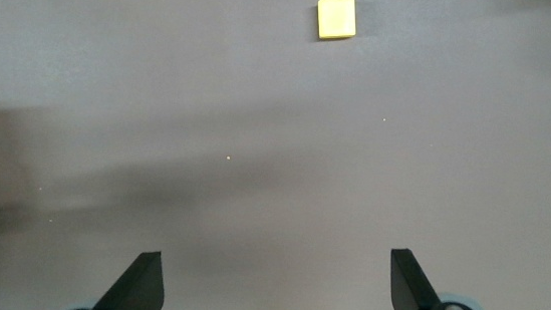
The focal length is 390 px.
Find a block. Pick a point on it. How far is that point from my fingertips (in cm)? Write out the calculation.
Where the fingertips would meet: pixel (277, 257), depth ≈ 16.4 cm
Block: pixel (337, 19), depth ≈ 51.5 cm
Ahead = object depth − fingertip depth = 51.5 − 16.4 = 35.1 cm
Right of the fingertips ≈ 5.7 cm
Down from the fingertips ≈ -18.8 cm
Distance = √(ahead² + right² + down²) = √(35.1² + 5.7² + (-18.8)²) = 40.2 cm
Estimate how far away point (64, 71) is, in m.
0.585
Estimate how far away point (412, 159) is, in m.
0.582
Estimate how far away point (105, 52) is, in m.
0.578
